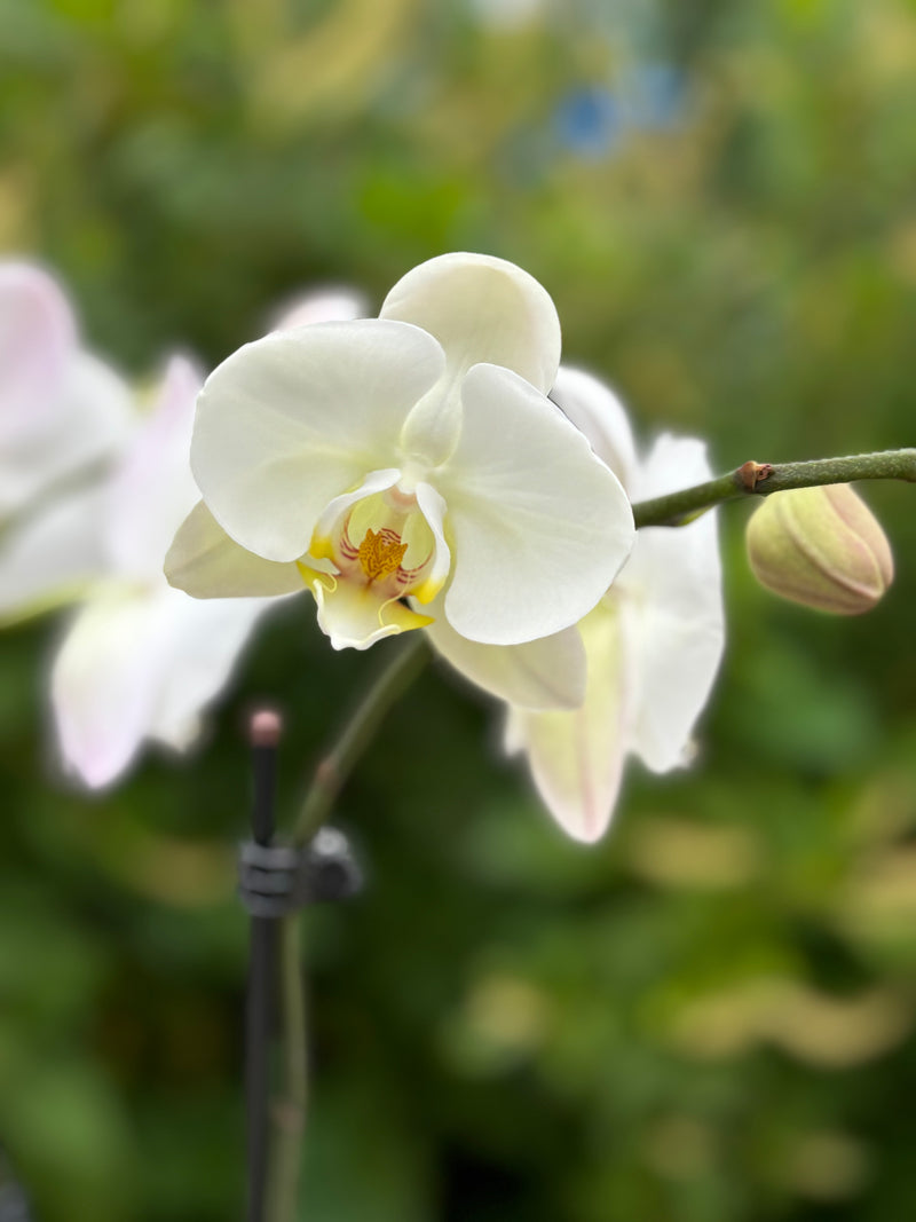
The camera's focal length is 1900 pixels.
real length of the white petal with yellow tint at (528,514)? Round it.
0.05 meters.
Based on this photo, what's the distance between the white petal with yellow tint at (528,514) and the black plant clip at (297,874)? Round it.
0.11 meters.
